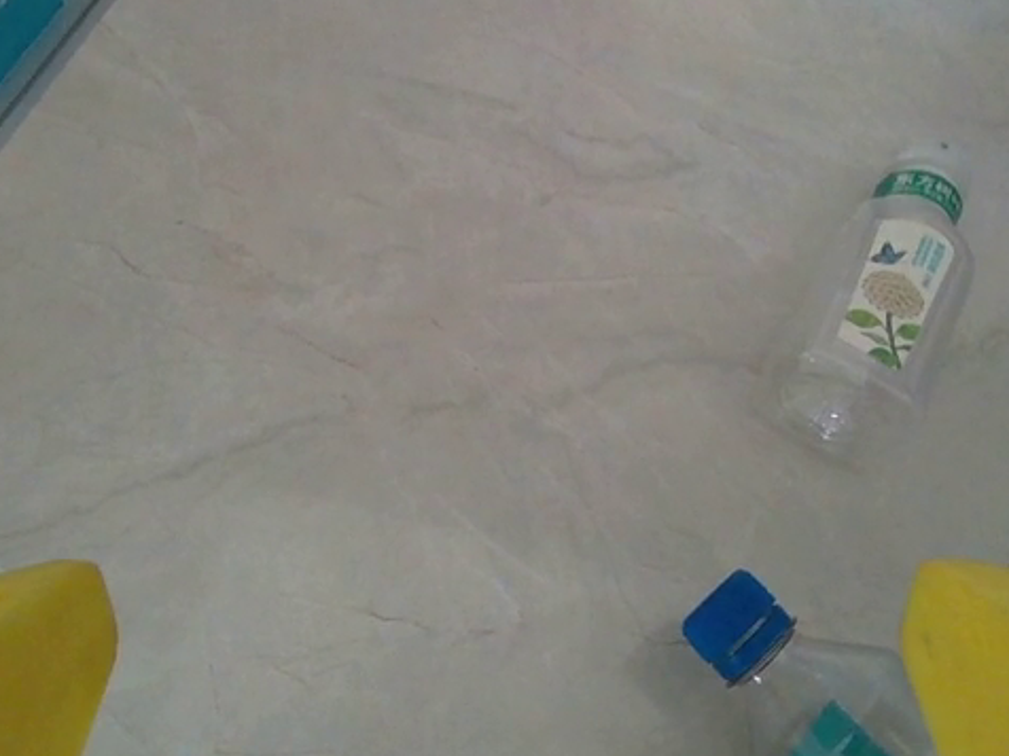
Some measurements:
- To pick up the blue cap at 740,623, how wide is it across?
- Edge to edge, the blue cap at 740,623 spans 3.1 cm.
